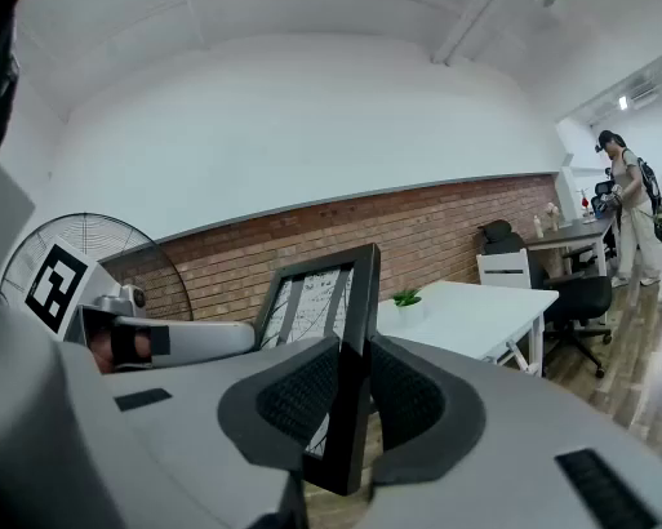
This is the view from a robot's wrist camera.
Compute the depth of the spot at pixel (427, 245) in camera coordinates. I need it in m. Round it.
1.29 m

Would you say the spot at pixel (481, 159) or the spot at pixel (325, 141) is farther from the camera?
the spot at pixel (481, 159)

Of the spot at pixel (512, 334) and the spot at pixel (198, 261), which sits deeper in the scene?
the spot at pixel (198, 261)

How far does the spot at pixel (198, 261) sit from the spot at pixel (195, 262) (m)? Round it.
0.02 m

Estimate the distance from the camera to the spot at pixel (195, 262). I need it in m. Round it.
1.12 m

Along the viewing direction, how far away is the spot at pixel (387, 258) (m)? Round it.
1.25 m

Give me the direct distance from the spot at pixel (481, 159) to the spot at pixel (427, 245). I need it in m. Round it.
0.95 m

